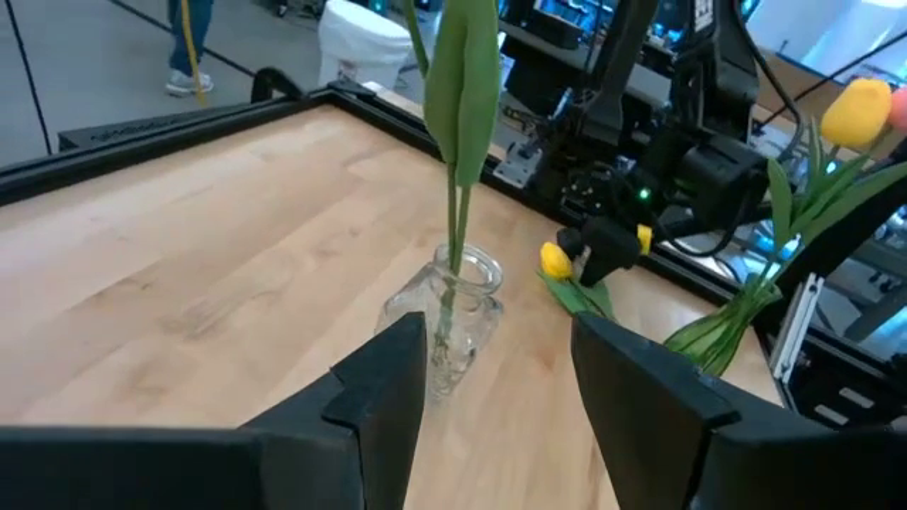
Q1. If you cut the photo in half but wanted to keep the flower @ (x=855, y=118), which half would you keep, right or left?
[A] right [B] left
A1. [A] right

Q2. To set a cup at the far right of the pair in the image, next to which object should it go, the flower @ (x=855, y=118) or the vase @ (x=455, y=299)?
[A] the vase [B] the flower
A2. [B] the flower

Q3. Rotating the picture 90 degrees counterclockwise, which would sit farther left, the vase or the flower @ (x=855, y=118)?
[A] the flower [B] the vase
A3. [A] the flower

